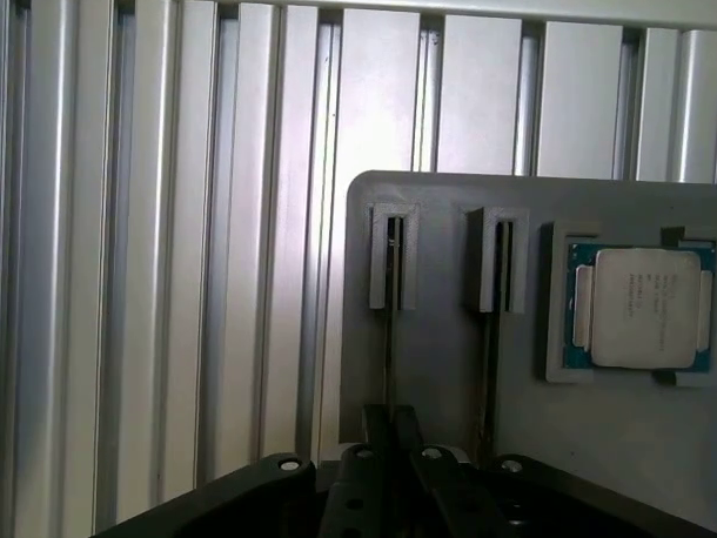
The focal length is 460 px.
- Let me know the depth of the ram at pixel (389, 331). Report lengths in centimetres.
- Around 17.0 centimetres.
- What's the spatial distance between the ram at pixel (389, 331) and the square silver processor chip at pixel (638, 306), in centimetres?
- Around 8.8 centimetres.
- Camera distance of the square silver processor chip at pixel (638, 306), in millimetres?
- Around 161 millimetres.
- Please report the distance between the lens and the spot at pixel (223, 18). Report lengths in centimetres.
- Around 18.6 centimetres.
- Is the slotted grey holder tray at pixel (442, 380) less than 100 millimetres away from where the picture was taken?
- No.
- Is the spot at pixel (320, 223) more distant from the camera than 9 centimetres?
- Yes.
